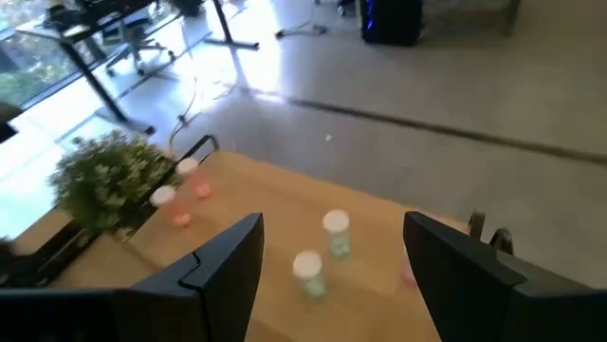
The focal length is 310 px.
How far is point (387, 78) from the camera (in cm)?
226.7
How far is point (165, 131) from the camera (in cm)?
226.1
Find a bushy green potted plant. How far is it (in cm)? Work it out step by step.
Position in the image: (104, 180)
Edges: (77, 222), (143, 140)
Size in the image = √((143 - 77)² + (222 - 140)²) = 105 px
Physical size ≈ 15.9 cm
Distance from the camera = focal length × physical size / size in the image = 310 × 15.9 / 105 = 46.9 cm
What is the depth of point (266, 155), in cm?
191.5
